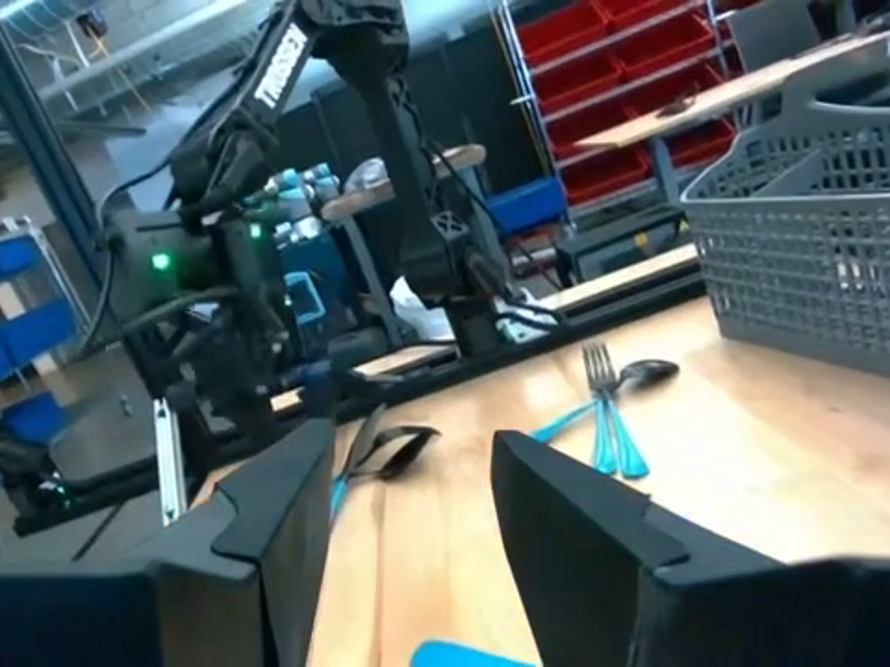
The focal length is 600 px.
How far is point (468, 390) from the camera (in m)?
0.652
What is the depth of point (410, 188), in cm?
62.0
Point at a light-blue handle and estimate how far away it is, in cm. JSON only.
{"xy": [553, 428], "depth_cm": 50.1}
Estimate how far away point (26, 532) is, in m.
0.753
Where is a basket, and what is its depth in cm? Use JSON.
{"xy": [816, 210], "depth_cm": 38.7}
